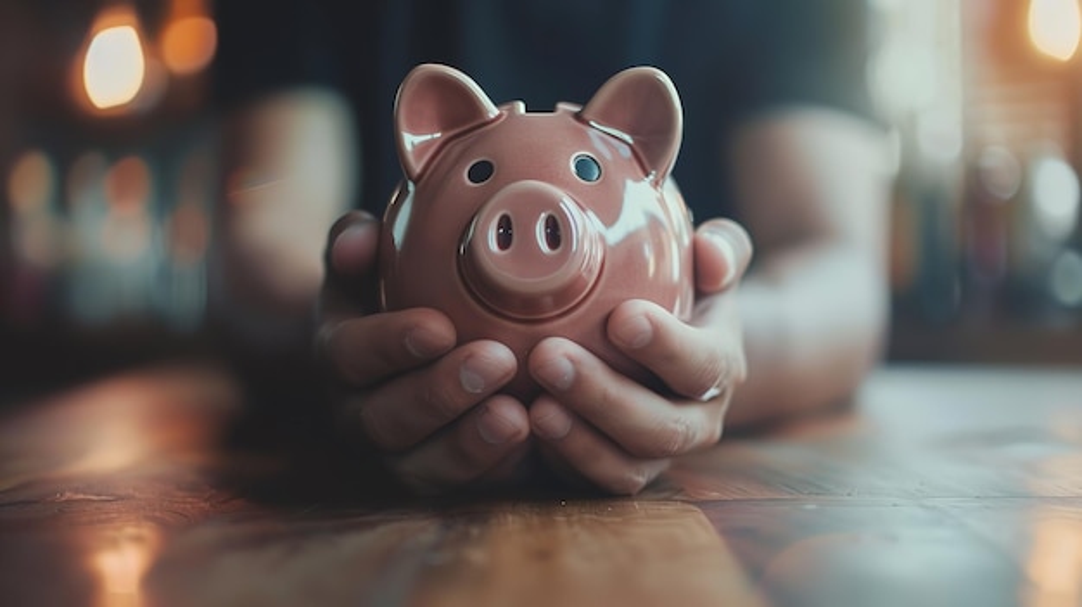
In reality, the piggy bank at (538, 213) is 115mm wide.
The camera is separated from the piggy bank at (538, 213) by 573mm.
